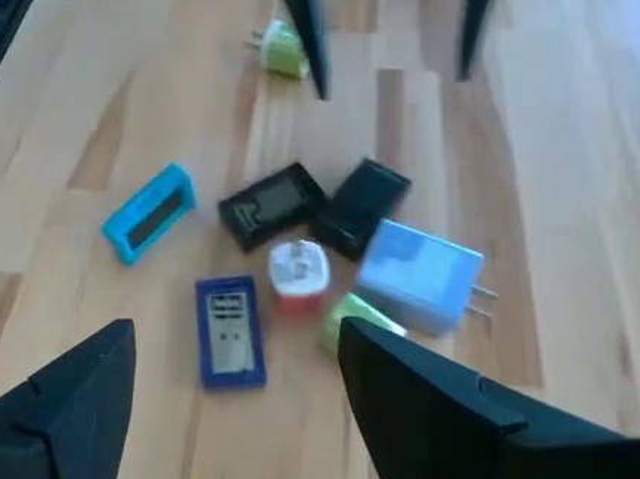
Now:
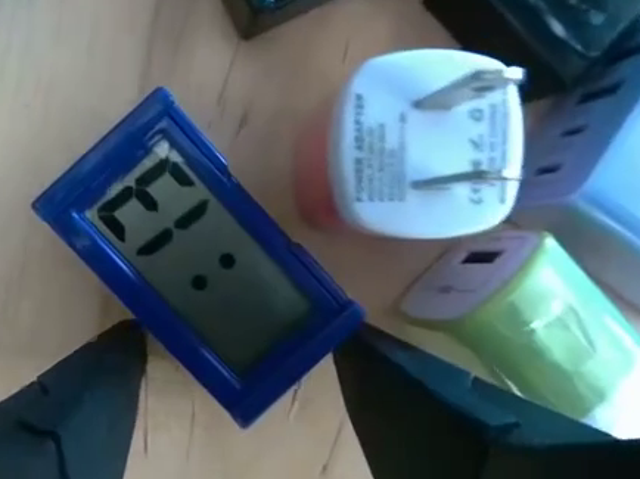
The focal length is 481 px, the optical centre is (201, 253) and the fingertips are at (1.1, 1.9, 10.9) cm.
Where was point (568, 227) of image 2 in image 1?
[367, 294]
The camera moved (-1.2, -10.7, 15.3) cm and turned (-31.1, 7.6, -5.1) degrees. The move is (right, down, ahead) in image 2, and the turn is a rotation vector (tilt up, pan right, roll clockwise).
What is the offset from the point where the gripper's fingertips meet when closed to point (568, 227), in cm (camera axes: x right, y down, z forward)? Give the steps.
Same point in image 1: (367, 294)
Lens distortion: small
Corrected for the turn = (367, 294) rotated by (31.1, -7.6, 5.1) degrees = (318, 33)
Disparity in x = 318 - 568 = -250 px
Pixels from centre = 318 - 201 = 117 px
Depth = (focal length · move right - pixels from centre · move ahead) / disparity = (481 · (-1.2) - 117 · 15.3) / (-250) = (-577.2 - 1790.1) / (-250) = -2367.3 / (-250) = 9.5 cm
Right of the camera = (x - centre x) · depth / focal length = (568 - 201) · 9.5 / 481 = 7.2 cm
Down from the camera = (y - centre y) · depth / focal length = (227 - 253) · 9.5 / 481 = -0.5 cm
From the fingertips = (right, down, depth) - fingertips = (7.2, -0.5, 9.5) - (1.1, 1.9, 10.9) = (6.1, -2.4, -1.4) cm
Between the fingers? no
